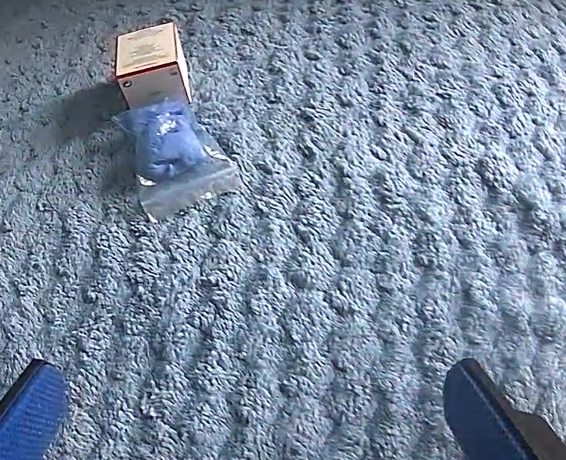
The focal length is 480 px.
[INFO] point (476, 422) or point (305, 417) in front: point (476, 422)
[INFO] point (538, 147) z-depth: 11.2 in
[INFO] farther of point (39, 400) and point (358, 357): point (358, 357)
[INFO] point (101, 75) camera range: 12.4 in
[INFO] point (447, 65) camera distance: 12.3 in
